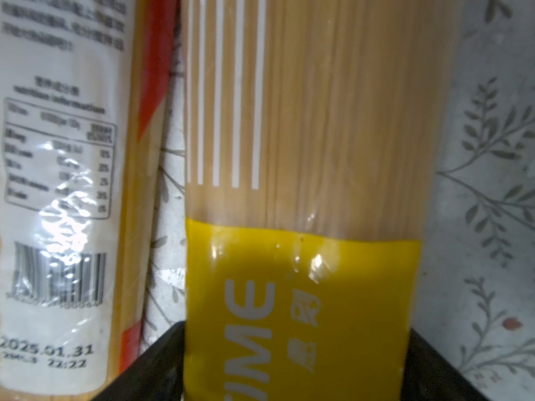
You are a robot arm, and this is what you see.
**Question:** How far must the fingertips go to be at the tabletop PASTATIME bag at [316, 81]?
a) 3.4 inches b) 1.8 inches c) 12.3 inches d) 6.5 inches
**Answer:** a)

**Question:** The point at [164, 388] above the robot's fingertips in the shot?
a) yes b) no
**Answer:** b)

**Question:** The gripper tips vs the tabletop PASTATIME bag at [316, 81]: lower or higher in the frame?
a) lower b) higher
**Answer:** a)

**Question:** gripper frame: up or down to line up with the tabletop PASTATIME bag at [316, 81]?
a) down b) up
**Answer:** b)

